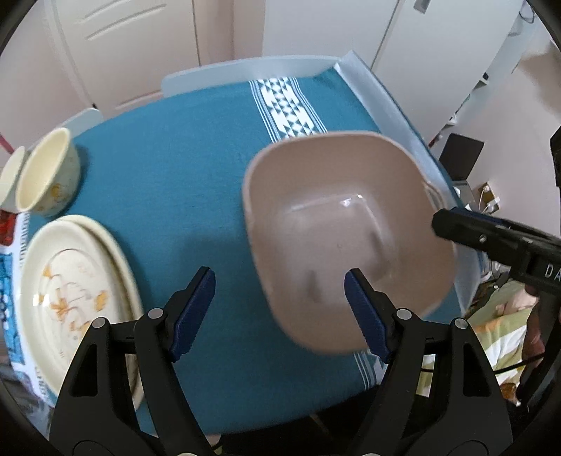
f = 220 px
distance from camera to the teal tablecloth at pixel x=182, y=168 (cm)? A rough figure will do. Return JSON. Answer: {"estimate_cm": 21}
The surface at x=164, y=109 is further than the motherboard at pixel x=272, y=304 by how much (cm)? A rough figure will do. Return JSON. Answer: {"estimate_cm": null}
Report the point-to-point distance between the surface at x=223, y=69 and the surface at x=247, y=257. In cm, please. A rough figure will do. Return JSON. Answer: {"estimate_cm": 27}
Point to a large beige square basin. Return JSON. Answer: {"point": [344, 231]}
